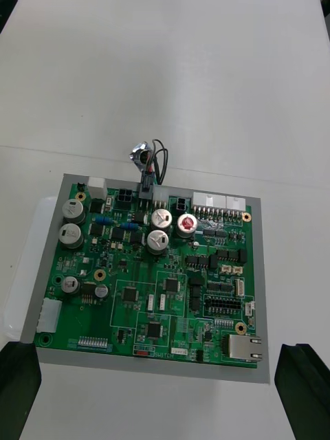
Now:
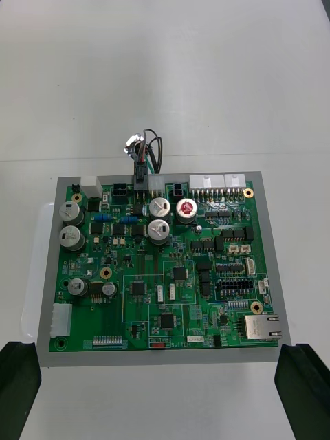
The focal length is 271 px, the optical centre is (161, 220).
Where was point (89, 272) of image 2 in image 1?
[82, 272]
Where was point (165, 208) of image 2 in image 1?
[167, 220]
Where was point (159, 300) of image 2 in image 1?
[149, 308]
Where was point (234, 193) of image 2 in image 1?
[233, 215]
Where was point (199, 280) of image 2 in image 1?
[189, 294]
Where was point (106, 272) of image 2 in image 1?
[100, 274]
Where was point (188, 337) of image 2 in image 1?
[172, 348]
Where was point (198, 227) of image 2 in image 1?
[195, 242]
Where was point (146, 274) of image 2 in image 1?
[139, 281]
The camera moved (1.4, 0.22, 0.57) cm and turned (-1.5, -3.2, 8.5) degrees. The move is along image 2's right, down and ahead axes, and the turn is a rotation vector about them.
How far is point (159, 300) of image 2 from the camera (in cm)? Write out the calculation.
Match in image 1: (149, 308)
Lens distortion: small
Corrected for the turn = (149, 308) rotated by (1.5, 3.2, -8.5) degrees = (177, 300)
Disparity in x = 177 - 159 = 18 px
Pixels from centre = 177 - 161 = 16 px
Depth = (focal length × move right - pixels from centre × move ahead) / disparity = (271 × 1.4 - 16 × 0.57) / 18 = (379.4 - 9.12) / 18 = 370.28 / 18 = 20.6 cm
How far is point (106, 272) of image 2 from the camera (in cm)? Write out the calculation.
Match in image 1: (100, 274)
Lens distortion: small
Corrected for the turn = (100, 274) rotated by (1.5, 3.2, -8.5) degrees = (124, 273)
Disparity in x = 124 - 106 = 18 px
Pixels from centre = 124 - 161 = -37 px
Depth = (focal length × move right - pixels from centre × move ahead) / disparity = (271 × 1.4 - (-37) × 0.57) / 18 = (379.4 - (-21.09)) / 18 = 400.49 / 18 = 22.2 cm
